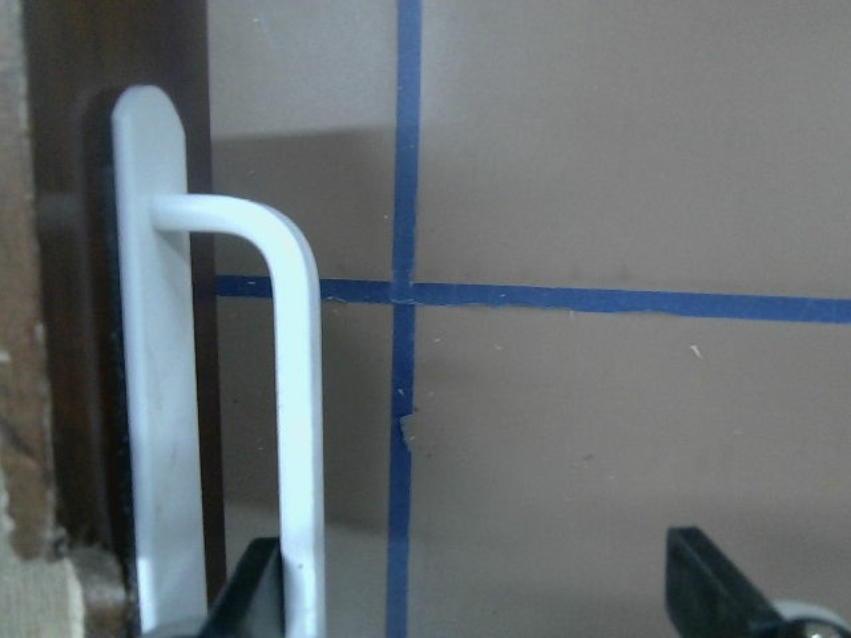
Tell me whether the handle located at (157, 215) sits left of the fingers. yes
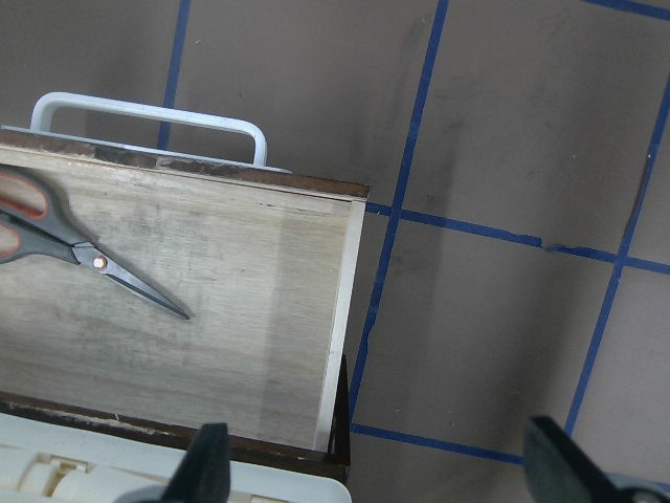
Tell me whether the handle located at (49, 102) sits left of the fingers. yes
